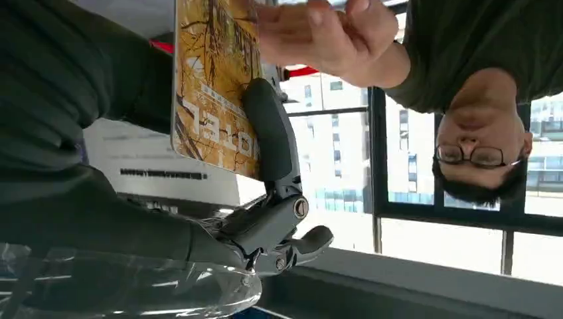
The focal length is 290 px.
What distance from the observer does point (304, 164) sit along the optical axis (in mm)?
3821

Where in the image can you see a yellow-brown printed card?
(213, 87)
